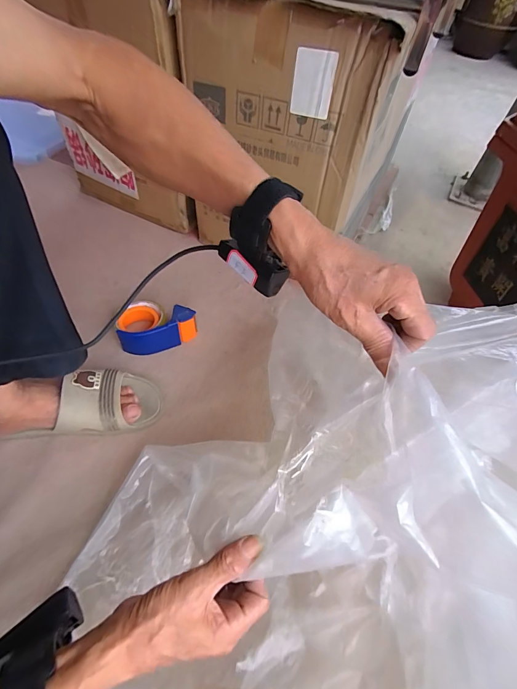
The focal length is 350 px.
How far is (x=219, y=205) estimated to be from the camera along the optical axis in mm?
303

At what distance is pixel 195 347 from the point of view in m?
0.67

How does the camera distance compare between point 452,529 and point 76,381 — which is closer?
point 452,529

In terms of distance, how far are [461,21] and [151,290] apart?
2.45m

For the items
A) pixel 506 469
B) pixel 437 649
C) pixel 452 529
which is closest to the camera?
pixel 506 469

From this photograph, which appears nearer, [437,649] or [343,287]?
[343,287]

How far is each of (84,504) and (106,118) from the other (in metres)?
0.46

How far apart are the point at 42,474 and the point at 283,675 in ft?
1.28

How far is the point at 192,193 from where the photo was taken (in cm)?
31.6

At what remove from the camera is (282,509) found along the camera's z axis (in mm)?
319

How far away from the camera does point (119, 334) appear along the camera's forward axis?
1.969 feet

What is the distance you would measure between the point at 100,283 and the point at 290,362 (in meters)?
0.45

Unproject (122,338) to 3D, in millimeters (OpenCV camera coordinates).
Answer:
(-234, -10, 605)

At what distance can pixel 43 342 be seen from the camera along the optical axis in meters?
0.39

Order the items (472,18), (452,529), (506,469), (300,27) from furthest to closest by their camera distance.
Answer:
(472,18), (300,27), (452,529), (506,469)

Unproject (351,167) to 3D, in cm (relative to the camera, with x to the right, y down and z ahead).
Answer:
(15.2, -28.9, 57.4)

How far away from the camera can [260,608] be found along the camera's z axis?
0.31 metres

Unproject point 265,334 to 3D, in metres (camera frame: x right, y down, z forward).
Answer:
(0.014, -0.018, 0.681)

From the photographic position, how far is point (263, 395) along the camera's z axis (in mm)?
603

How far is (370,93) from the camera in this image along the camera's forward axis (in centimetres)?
49.2

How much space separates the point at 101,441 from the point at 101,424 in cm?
4.1

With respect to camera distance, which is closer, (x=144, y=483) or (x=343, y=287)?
(x=343, y=287)

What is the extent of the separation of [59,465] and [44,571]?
5.08 inches
